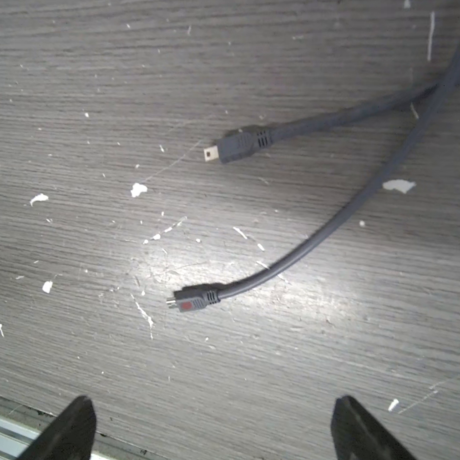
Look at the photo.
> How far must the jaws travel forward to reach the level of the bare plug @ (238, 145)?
0.092 m or so.
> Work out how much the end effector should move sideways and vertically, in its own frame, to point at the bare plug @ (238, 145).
The gripper should go 0.008 m right and 0.058 m up.
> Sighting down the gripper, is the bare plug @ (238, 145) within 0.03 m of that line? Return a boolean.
False
